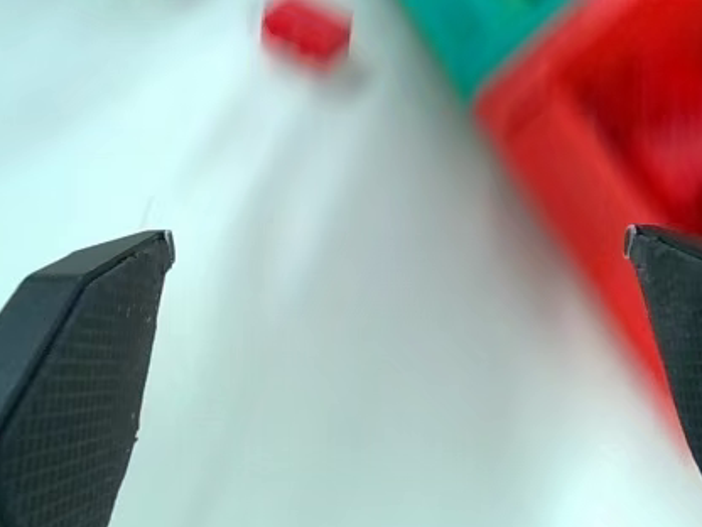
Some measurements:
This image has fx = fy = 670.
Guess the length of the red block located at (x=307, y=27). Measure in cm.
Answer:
about 3.6 cm
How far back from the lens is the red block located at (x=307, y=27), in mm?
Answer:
about 267 mm
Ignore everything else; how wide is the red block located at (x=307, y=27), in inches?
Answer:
about 0.9 in
